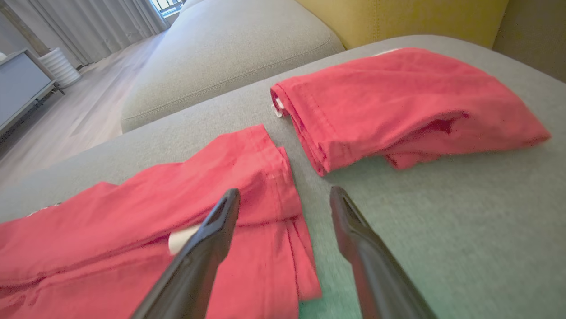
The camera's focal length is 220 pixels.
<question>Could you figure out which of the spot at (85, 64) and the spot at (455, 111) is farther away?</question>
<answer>spot at (85, 64)</answer>
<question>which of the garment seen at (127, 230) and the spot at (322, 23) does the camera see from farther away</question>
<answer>spot at (322, 23)</answer>
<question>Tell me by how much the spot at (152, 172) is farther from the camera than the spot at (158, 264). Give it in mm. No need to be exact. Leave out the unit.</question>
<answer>62</answer>
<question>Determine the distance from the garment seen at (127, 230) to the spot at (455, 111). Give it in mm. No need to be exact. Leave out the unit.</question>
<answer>221</answer>
